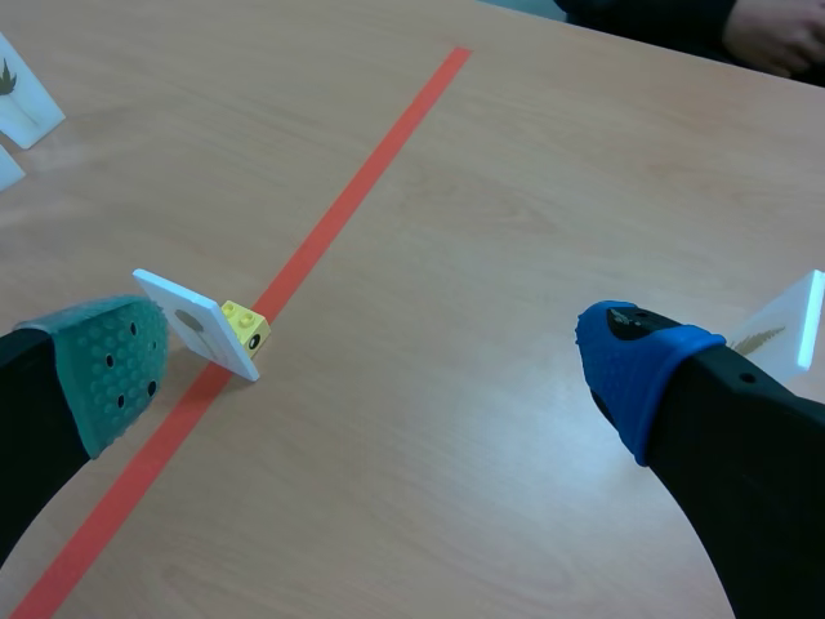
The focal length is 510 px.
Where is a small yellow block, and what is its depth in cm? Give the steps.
Location: (250, 328)
Edges: (236, 303), (261, 345)
Span in pixels = sqrt((261 - 236)^2 + (345 - 303)^2) = 49 px
Actual span: about 3.4 cm
Distance from the camera = focal length * actual span / span in pixels = 510 * 3.4 / 49 = 35.4 cm
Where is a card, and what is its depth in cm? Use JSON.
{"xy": [196, 316], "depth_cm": 28.5}
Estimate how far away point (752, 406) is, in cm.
6.8
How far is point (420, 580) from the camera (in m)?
0.28
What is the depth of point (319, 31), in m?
0.55
